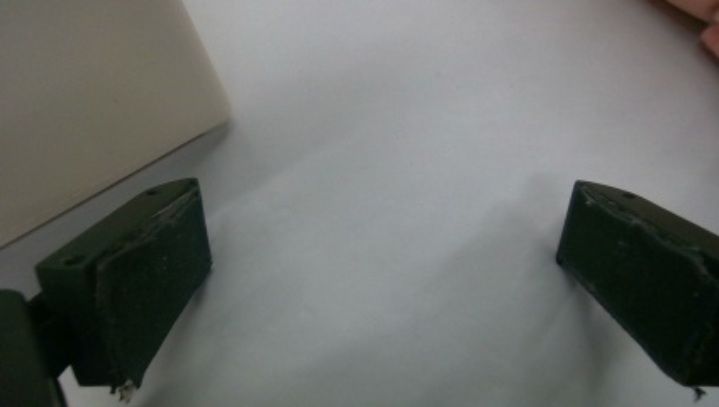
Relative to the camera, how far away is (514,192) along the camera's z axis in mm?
98

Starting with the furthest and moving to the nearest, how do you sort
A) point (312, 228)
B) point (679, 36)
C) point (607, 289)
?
point (679, 36), point (312, 228), point (607, 289)

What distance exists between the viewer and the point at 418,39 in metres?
0.12

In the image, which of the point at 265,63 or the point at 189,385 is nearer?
the point at 189,385

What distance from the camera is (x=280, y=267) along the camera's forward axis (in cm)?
8.6

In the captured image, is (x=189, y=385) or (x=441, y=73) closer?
(x=189, y=385)

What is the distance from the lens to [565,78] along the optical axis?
4.82 inches

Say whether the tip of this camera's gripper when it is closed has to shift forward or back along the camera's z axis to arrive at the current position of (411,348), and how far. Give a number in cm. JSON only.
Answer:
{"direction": "back", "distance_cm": 2.3}

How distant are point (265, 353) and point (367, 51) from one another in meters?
0.09

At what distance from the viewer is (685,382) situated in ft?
0.20

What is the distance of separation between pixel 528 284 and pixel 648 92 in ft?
0.27

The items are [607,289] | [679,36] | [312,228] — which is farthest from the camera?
[679,36]

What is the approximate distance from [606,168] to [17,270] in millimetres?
147

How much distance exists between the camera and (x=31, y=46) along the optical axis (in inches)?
2.53

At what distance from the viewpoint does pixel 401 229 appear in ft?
0.30

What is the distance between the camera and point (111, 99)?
0.258 ft

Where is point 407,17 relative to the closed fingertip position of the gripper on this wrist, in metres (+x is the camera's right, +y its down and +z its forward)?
(0.006, -0.064, 0.010)

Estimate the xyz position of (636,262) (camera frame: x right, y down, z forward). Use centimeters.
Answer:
(5.2, 1.1, 6.8)

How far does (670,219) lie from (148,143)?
0.373 ft

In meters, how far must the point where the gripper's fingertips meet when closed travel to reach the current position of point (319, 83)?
0.05

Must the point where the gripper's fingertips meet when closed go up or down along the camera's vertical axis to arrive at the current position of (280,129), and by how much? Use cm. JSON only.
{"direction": "up", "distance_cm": 2.4}

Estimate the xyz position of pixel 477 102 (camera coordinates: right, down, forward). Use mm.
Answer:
(34, -29, 107)

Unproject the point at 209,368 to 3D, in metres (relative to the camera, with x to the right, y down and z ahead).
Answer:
(-0.032, 0.035, 0.078)

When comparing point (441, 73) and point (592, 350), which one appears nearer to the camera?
point (592, 350)

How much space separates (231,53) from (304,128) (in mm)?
37

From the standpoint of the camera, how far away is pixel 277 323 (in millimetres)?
83
